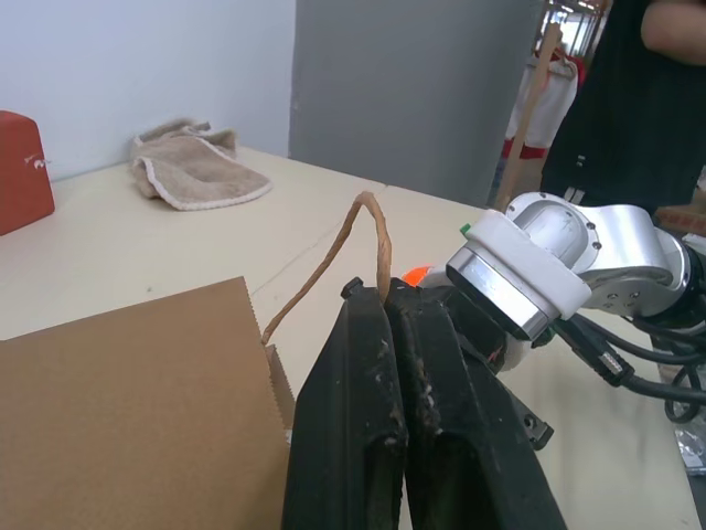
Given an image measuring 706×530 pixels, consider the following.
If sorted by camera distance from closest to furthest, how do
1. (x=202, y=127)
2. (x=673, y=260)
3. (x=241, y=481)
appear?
(x=241, y=481) < (x=673, y=260) < (x=202, y=127)

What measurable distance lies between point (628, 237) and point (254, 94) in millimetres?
800

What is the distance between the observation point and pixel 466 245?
0.550 feet

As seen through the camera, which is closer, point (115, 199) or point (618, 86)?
point (115, 199)

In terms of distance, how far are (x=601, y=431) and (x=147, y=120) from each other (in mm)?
717

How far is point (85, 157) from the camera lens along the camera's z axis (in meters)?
0.610

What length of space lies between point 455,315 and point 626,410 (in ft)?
0.853

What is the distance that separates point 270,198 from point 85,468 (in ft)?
1.832

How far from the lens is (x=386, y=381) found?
6.2 centimetres

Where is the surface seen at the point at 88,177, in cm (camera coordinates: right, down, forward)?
(-37.3, -12.8, 60.9)

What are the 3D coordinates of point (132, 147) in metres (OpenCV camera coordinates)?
(-0.329, -0.180, 0.646)

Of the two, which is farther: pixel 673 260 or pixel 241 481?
pixel 673 260

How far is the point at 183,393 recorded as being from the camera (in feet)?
0.356

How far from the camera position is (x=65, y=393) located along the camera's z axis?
0.356ft

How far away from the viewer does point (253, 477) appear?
91 millimetres

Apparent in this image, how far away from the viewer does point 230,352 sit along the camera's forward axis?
12.0 centimetres

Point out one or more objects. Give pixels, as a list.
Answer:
- cord handle (384,250)

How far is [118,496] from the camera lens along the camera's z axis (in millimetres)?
88
